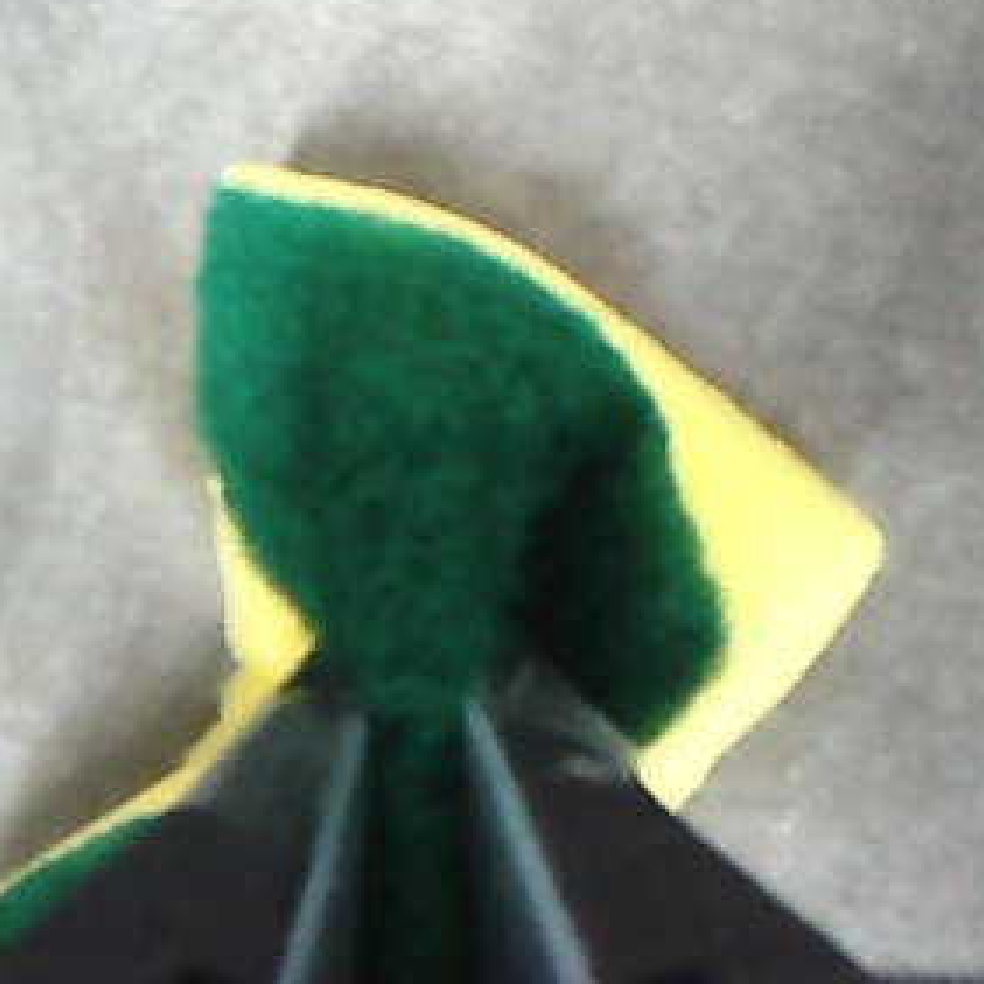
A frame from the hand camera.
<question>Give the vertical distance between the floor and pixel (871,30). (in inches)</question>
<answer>~0.0 in</answer>
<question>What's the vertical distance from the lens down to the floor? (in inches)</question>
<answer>~5.1 in</answer>
